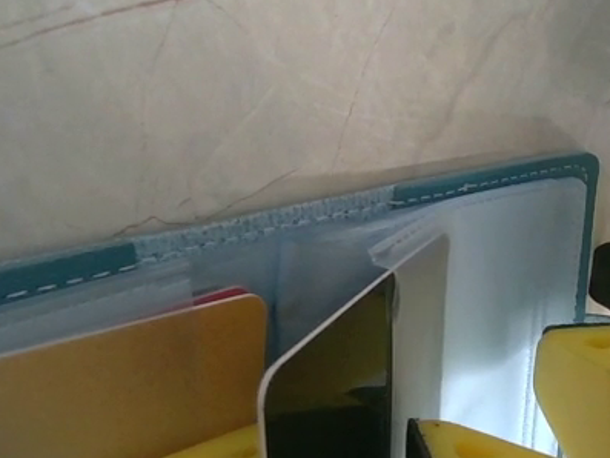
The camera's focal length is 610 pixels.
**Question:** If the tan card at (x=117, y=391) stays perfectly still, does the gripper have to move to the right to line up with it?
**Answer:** no

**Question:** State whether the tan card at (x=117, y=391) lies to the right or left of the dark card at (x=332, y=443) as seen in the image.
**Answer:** left

